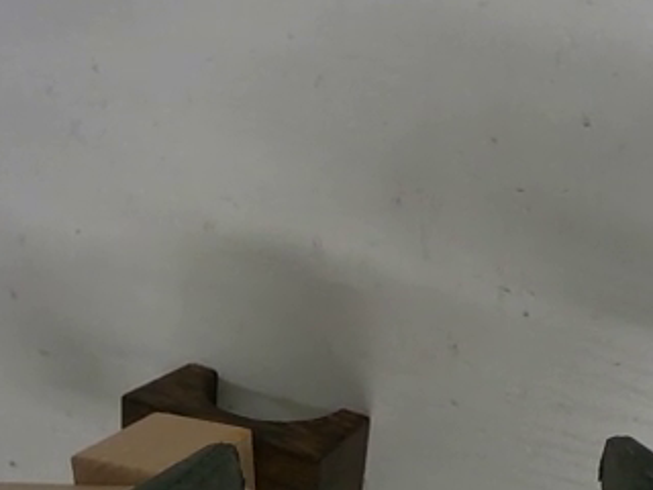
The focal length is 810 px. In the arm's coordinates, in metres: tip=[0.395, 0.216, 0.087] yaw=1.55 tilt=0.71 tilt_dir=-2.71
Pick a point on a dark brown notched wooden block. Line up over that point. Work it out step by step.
Dark brown notched wooden block: at (311, 460)
Spot straight below the gripper: (511, 376)
Error right in the image ≈ -0.042 m
Error up in the image ≈ -0.017 m
Image right, in the arm's axes = (cos(yaw), sin(yaw)) = (cos(1.55), sin(1.55)) = (0.021, 1.000)
Image up, in the arm's axes = (-sin(yaw), cos(yaw)) = (-1.000, 0.021)
Move = error right * image right + error up * image up = -0.042 * (0.021, 1.000) + (-0.017) * (-1.000, 0.021) = (0.016, -0.042) m
Goal = tip + move = (0.395, 0.216) + (0.016, -0.042) = (0.411, 0.174) m
Length of the move = sqrt(0.016^2 + (-0.042)^2) = 0.045 m
Lined up before the move (within 0.02 m)? 0.045 >= 0.02, so no
